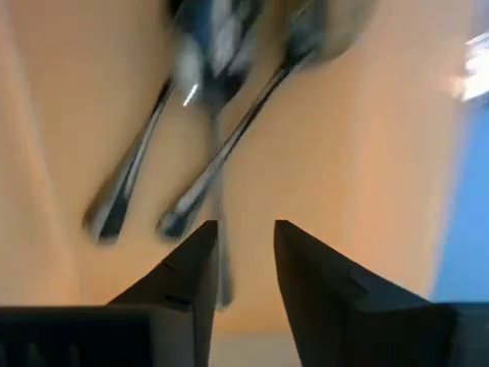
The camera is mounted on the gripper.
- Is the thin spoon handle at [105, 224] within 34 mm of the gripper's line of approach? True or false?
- false
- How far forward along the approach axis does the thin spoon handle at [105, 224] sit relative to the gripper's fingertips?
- 7 cm or so.
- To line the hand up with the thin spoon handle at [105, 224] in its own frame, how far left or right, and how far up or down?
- Shift 8 cm left and 3 cm down.
